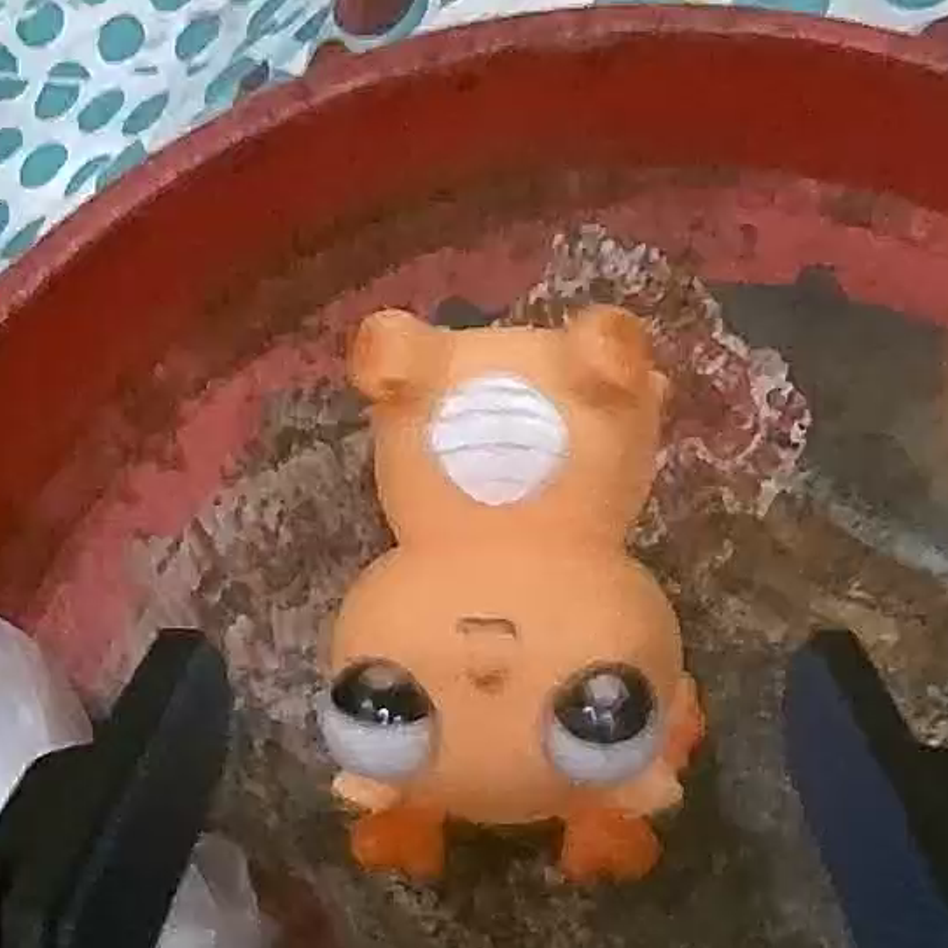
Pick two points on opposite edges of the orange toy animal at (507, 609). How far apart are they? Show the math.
Actual size ≈ 7.1 cm
Edges: (501, 328), (513, 825)
Apparent size = √((513 − 501)² + (825 − 328)²) = 497 px
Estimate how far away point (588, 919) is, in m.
0.16
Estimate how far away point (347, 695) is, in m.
0.14
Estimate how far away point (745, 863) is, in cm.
16.5
